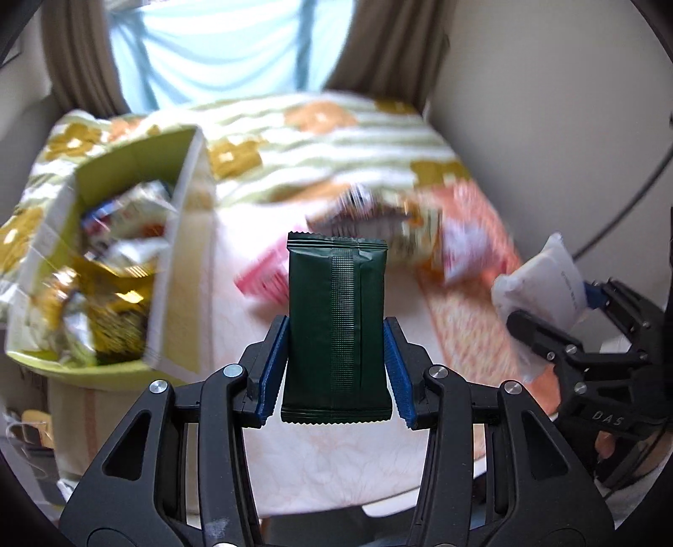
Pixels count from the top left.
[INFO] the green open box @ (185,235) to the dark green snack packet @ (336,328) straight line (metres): 0.169
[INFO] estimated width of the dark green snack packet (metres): 0.041
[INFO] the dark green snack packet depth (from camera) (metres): 0.110
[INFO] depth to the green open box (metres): 0.201
